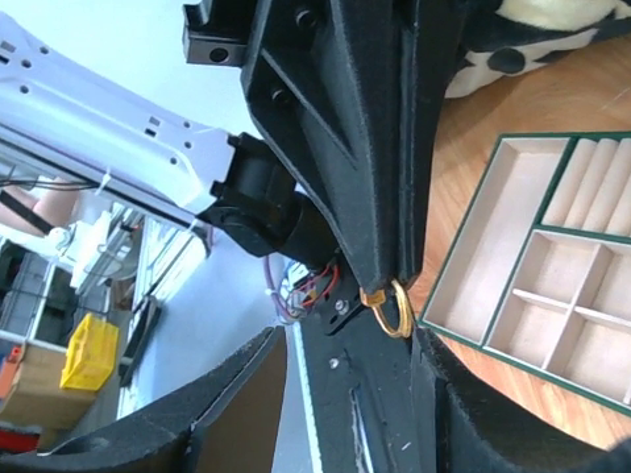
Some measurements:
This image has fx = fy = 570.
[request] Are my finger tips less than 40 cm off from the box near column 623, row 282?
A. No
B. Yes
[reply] B
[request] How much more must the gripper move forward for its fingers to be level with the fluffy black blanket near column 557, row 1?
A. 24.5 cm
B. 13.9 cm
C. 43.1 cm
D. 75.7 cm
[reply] A
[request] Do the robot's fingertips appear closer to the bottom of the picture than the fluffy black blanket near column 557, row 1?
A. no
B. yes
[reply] B
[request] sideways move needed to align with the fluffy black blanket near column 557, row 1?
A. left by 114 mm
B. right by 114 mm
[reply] B
